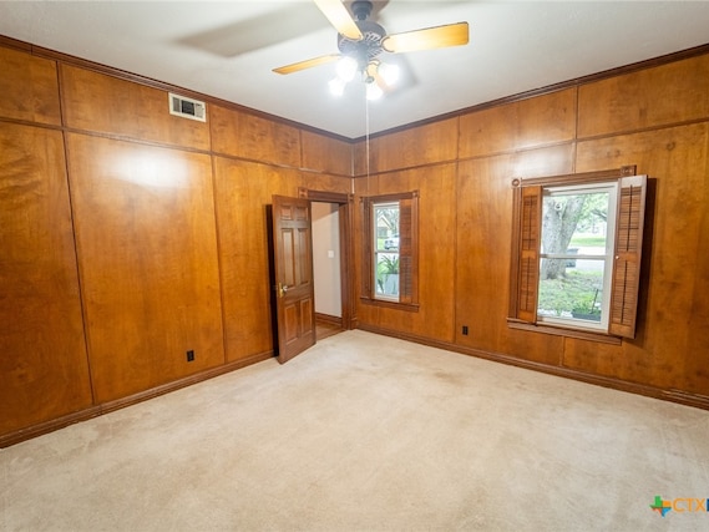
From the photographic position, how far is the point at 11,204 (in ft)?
7.83

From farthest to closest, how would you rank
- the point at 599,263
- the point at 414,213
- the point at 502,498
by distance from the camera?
the point at 414,213 → the point at 599,263 → the point at 502,498

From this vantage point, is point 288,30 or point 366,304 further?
point 366,304

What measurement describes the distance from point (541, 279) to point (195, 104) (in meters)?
4.03

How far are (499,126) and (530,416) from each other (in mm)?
2920

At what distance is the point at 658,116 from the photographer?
276 cm

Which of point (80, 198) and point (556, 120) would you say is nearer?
point (80, 198)

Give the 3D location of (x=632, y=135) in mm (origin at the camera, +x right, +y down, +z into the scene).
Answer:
(2455, -1153, 2873)

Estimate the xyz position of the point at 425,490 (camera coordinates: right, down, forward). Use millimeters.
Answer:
(425, 1336, 1951)

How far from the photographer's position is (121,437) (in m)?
2.52

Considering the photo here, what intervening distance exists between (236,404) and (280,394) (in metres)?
0.40

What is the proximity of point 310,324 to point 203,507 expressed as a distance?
265 cm

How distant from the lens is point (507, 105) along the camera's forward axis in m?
3.51

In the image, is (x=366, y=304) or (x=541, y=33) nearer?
(x=541, y=33)

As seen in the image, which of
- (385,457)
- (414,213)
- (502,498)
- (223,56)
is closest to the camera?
(502,498)

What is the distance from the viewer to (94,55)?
8.47 feet

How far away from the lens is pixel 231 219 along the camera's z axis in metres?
3.61

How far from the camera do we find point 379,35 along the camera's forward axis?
2065 mm

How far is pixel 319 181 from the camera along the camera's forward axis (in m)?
4.55

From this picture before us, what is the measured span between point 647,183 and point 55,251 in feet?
16.1

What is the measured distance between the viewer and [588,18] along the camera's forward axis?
86.8 inches

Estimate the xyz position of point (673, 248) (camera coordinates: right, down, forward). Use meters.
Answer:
(2.70, -0.15, 2.75)

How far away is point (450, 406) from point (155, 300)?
2.87 meters
